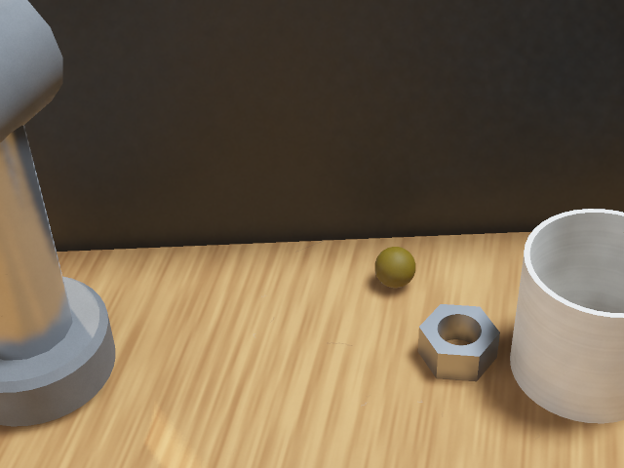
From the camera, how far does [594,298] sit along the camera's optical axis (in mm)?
595

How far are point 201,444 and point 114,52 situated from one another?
219 mm

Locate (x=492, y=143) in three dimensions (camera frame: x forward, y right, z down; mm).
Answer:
(620, 108, -54)

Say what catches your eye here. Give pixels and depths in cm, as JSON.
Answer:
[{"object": "ball", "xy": [395, 267], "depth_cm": 61.2}]

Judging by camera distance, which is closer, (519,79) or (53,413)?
(53,413)

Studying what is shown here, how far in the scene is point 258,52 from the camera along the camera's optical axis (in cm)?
57.5

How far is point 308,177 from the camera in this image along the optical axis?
63.2 centimetres

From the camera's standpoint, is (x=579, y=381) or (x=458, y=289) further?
(x=458, y=289)

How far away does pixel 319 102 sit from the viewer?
0.598m

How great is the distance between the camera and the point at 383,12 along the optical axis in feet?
1.841

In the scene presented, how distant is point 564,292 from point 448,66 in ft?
0.474

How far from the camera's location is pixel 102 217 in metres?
0.648

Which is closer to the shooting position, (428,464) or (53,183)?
(428,464)

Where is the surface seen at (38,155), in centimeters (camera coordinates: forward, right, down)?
(61.6, -16.3, -4.7)

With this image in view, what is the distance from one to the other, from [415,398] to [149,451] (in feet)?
0.475

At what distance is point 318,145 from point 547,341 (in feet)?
0.598

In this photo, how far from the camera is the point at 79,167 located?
0.622m

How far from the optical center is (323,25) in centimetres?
56.6
